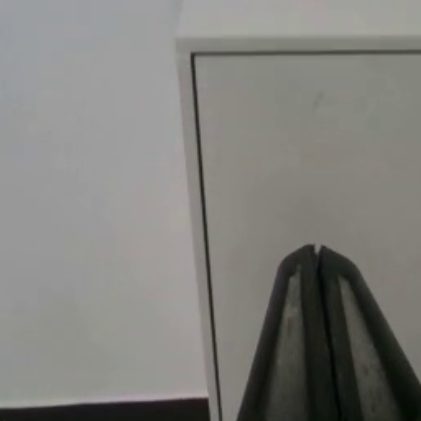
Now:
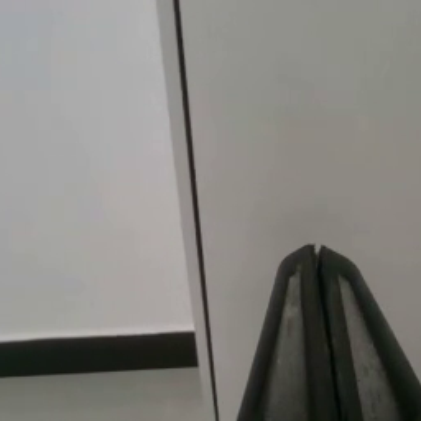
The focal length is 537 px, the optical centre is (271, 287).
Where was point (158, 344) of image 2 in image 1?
[173, 407]
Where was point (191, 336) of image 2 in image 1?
[203, 401]
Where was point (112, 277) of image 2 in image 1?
[140, 358]
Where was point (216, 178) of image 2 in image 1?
[234, 362]
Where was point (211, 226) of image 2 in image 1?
[230, 386]
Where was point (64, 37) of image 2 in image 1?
[112, 197]
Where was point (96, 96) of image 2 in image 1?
[134, 235]
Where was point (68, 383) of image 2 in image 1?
out of view
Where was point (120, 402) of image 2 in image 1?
out of view
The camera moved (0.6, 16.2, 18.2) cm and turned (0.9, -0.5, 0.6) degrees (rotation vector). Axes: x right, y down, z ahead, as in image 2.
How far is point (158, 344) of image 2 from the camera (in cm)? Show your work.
Same point in image 1: (173, 407)
Lens distortion: small
Corrected for the turn = (173, 407) rotated by (-0.9, 0.5, -0.6) degrees = (179, 417)
Disparity in y = 417 - 344 = 73 px
Pixels from centre = 417 - 287 = 130 px
Depth = (focal length × move down - pixels from centre × move ahead) / disparity = (537 × 16.2 - 130 × 18.2) / 73 = (8699.4 - 2366) / 73 = 6333.4 / 73 = 86.8 cm
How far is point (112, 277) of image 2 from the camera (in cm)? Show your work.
Same point in image 1: (140, 358)
Lens distortion: small
Corrected for the turn = (140, 358) rotated by (-0.9, 0.5, -0.6) degrees = (145, 368)
Disparity in y = 368 - 277 = 91 px
Pixels from centre = 368 - 287 = 81 px
Depth = (focal length × move down - pixels from centre × move ahead) / disparity = (537 × 16.2 - 81 × 18.2) / 91 = (8699.4 - 1474.2) / 91 = 7225.2 / 91 = 79.4 cm
